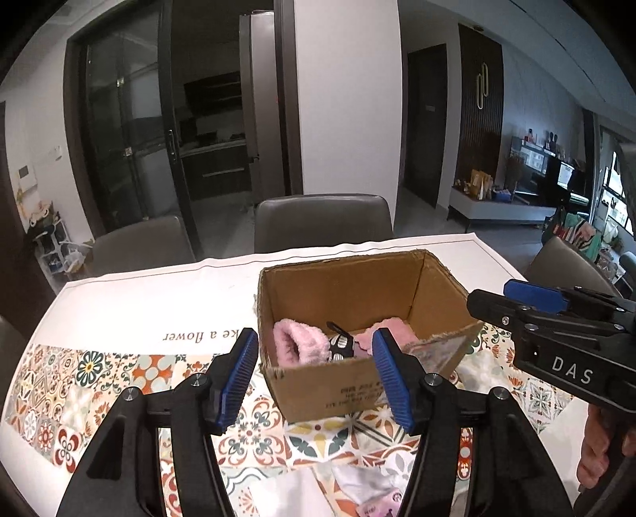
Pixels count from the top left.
Question: Which sits in front relative to the camera, the point at column 487, row 110 or the point at column 363, row 477?
Answer: the point at column 363, row 477

Question: Could you check which is nearer to the camera, the point at column 206, row 377 or the point at column 292, row 105?
Answer: the point at column 206, row 377

Question: How far off is the point at column 389, row 255 from whoever took this picture (cm)?
Answer: 31.6cm

Question: So is the point at column 384, row 342 further from the camera than 20cm, would you say?
Answer: nope

Question: Estimate the camera's range to the point at column 381, row 319. (in cm)
Answer: 38.4cm

